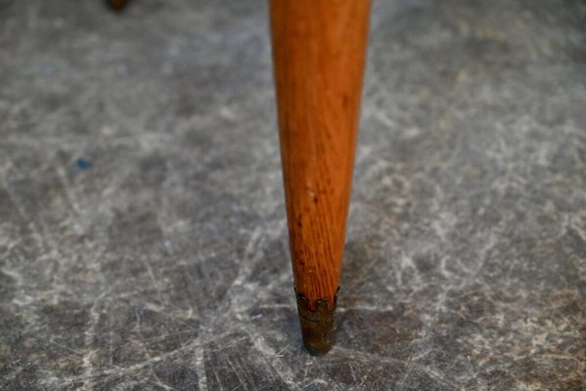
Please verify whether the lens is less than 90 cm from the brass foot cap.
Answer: Yes.
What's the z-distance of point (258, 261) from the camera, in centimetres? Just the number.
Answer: 66.5
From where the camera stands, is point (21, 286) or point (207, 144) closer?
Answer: point (21, 286)
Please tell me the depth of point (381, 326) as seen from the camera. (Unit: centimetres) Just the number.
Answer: 62.3
